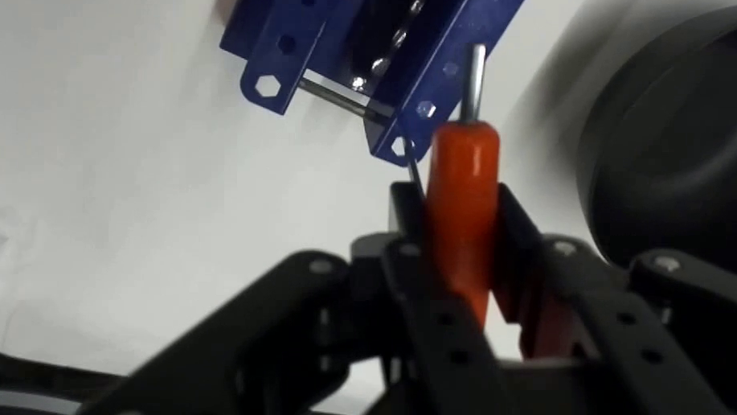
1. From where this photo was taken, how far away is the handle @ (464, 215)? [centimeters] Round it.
14 centimeters.
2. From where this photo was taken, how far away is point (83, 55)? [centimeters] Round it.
30 centimeters.
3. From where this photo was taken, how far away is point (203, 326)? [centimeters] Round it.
10 centimeters.
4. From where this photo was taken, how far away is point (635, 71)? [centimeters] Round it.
32 centimeters.
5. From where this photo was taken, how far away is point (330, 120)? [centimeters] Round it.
33 centimeters.
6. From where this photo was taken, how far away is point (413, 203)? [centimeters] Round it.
15 centimeters.
